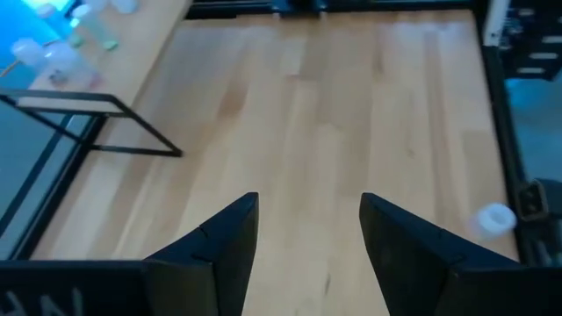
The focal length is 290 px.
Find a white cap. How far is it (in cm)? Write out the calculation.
Location: (28, 51)
Edge pixels: (22, 61), (36, 42)
Apparent size = sqrt((36 - 22)^2 + (61 - 42)^2) = 24 px
True size ≈ 3.3 cm
Distance = focal length * true size / apparent size = 290 * 3.3 / 24 = 39.9 cm
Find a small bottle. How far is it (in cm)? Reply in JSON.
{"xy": [82, 13], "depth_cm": 39.7}
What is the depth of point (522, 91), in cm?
131.3
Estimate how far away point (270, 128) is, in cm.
50.9
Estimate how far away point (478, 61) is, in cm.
51.0
